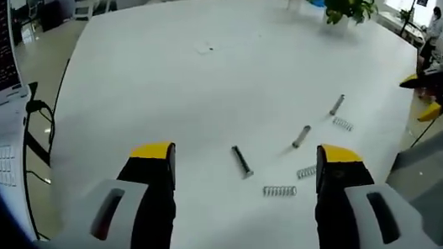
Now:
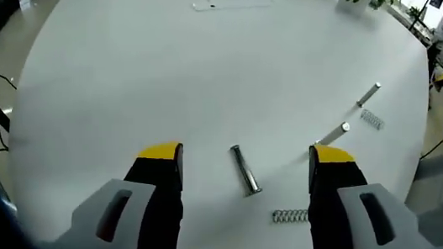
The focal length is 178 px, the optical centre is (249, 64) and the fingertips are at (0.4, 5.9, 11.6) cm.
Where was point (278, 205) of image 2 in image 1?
[268, 183]
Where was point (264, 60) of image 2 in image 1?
[255, 88]
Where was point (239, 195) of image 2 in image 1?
[240, 177]
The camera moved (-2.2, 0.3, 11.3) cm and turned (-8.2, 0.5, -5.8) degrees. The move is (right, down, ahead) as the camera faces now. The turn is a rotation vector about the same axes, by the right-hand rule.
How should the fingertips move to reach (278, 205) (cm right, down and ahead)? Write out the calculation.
In image 1: (268, 183)
Lens distortion: too large to triangulate
Depth by eye ≈ 14.7 cm
Right of the camera ≈ 3.2 cm
Down from the camera ≈ 15.2 cm
From the fingertips = (right, down, depth) - fingertips = (3.2, 15.2, 14.7) - (0.4, 5.9, 11.6) = (2.8, 9.3, 3.1) cm
Between the fingers? no
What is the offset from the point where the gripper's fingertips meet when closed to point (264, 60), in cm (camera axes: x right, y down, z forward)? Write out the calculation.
In image 1: (255, 88)
Lens distortion: too large to triangulate
Depth by eye ≈ 31.5 cm
Right of the camera = (x - centre x) · depth / focal length = (264 - 249) · 31.5 / 178 = 2.7 cm
Down from the camera = (y - centre y) · depth / focal length = (60 - 64) · 31.5 / 178 = -0.7 cm
From the fingertips = (right, down, depth) - fingertips = (2.7, -0.7, 31.5) - (0.4, 5.9, 11.6) = (2.3, -6.6, 19.9) cm
Between the fingers? no
